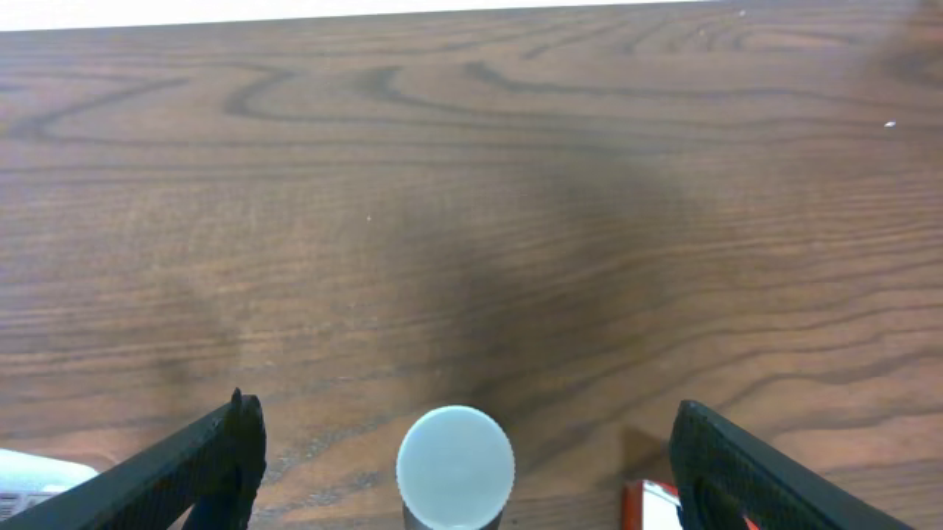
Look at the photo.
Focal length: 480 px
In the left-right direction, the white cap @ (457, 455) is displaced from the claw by 2mm left.
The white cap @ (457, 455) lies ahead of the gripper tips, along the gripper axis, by 16mm.
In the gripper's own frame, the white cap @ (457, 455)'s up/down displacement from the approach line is 21mm down.
